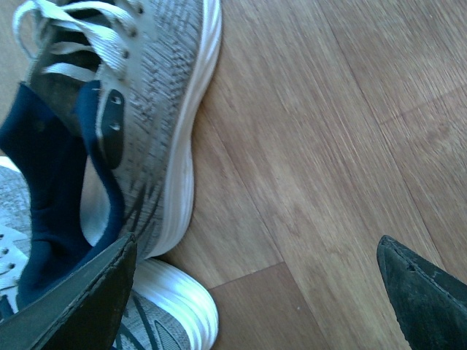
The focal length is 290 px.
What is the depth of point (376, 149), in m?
0.205
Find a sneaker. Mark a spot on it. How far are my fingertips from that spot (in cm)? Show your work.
Where the fingertips would meet: at (256, 243), depth ≈ 10.0 cm
Sneaker: at (96, 129), depth ≈ 12.8 cm
Forward = object depth − fingertip depth = 12.8 − 10.0 = 2.8 cm
Right of the fingertips ≈ -6.8 cm
Down from the fingertips ≈ -4.4 cm
Distance = √(forward² + right² + down²) = √(2.8² + (-6.8)² + (-4.4)²) = 8.6 cm
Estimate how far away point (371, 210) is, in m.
0.214
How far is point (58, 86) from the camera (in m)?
0.154
